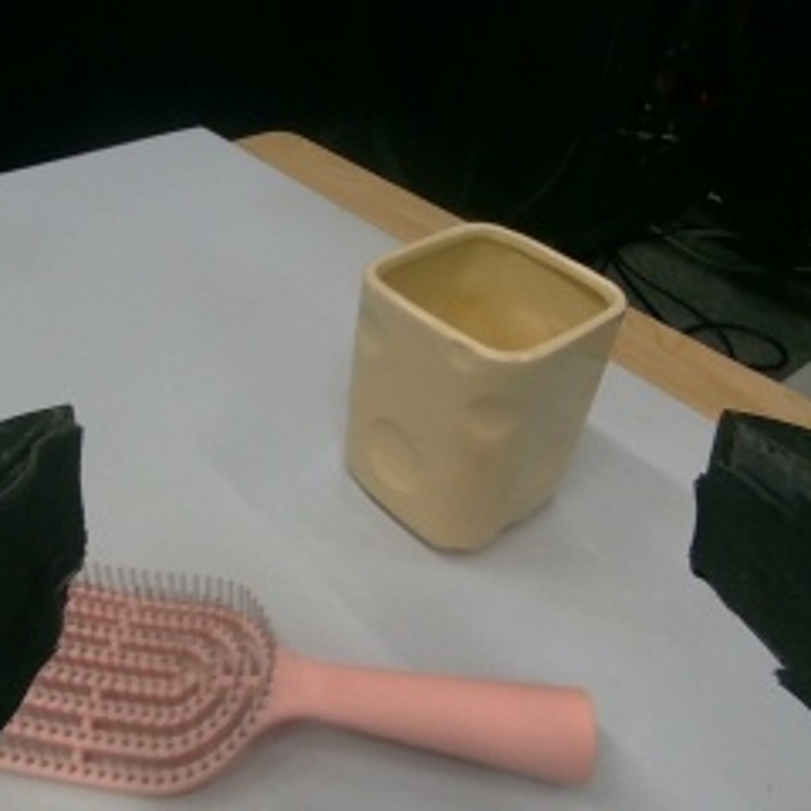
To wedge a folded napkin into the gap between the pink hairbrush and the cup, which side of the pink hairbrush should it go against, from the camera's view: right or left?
Right
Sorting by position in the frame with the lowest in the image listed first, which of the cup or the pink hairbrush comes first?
The pink hairbrush
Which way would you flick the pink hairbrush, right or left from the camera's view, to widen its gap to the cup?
Left
